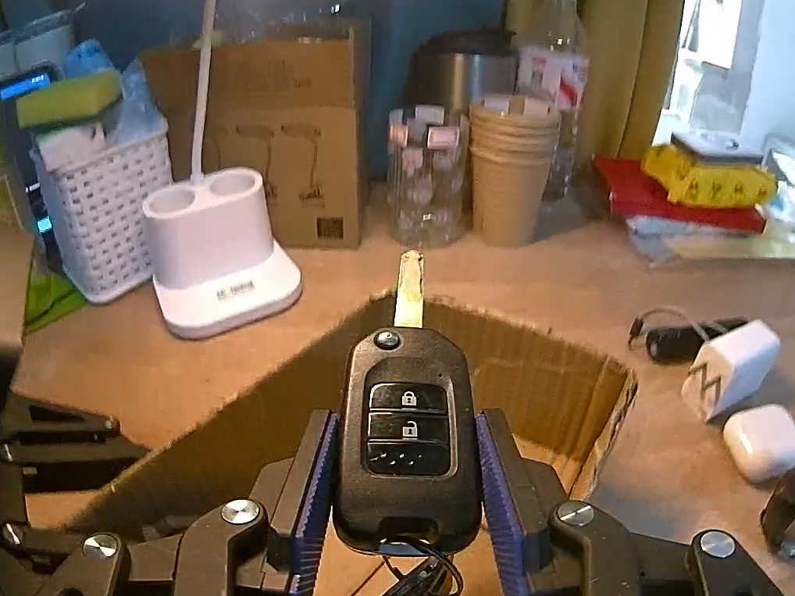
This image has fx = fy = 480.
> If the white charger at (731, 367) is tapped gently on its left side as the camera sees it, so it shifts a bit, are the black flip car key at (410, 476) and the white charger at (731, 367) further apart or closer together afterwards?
further apart
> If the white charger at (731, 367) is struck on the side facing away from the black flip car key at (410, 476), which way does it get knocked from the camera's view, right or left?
left
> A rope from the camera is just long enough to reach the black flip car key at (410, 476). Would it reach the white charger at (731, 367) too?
no
